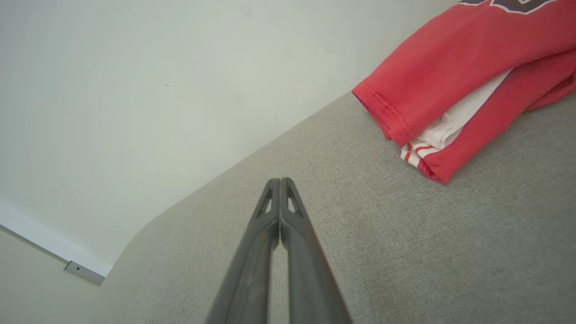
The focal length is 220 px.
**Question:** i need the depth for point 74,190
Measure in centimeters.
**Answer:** 78.3 cm

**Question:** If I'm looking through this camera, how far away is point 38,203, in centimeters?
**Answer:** 82.2 cm

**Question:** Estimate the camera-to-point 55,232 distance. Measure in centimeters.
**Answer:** 90.9 cm

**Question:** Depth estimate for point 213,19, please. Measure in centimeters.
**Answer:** 49.9 cm

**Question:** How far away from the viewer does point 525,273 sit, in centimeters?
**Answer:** 12.3 cm

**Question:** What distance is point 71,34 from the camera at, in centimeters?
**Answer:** 51.7 cm

